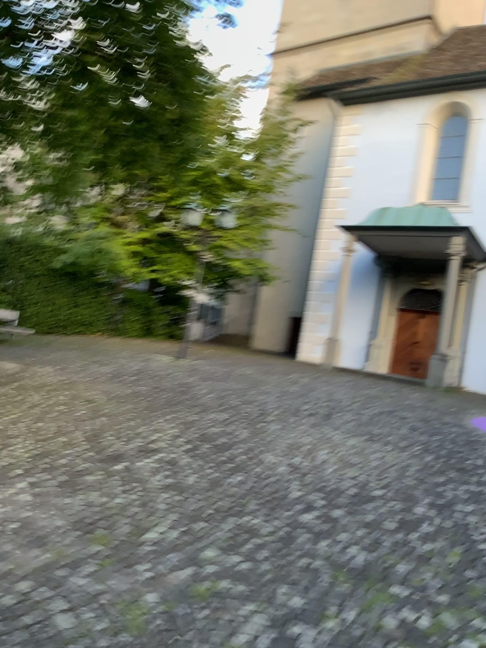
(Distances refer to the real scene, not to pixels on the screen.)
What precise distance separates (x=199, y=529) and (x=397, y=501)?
169 cm

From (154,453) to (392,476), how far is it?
6.98 ft

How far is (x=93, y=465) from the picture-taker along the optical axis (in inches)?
166

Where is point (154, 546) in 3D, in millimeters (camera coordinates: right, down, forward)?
(-476, 1247, 2914)

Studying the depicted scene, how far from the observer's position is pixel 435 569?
297 cm

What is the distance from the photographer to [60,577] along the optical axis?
8.21ft

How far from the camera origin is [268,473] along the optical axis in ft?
14.9

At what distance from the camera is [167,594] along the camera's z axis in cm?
244

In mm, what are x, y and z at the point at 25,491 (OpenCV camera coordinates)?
(-1435, 1153, 3557)

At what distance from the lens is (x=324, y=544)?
3.16m

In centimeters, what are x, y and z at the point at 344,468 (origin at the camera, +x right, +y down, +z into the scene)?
(93, 138, 490)

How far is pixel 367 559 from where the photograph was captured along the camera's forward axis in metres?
3.01

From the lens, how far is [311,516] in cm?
360

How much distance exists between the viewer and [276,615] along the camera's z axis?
2.38 metres
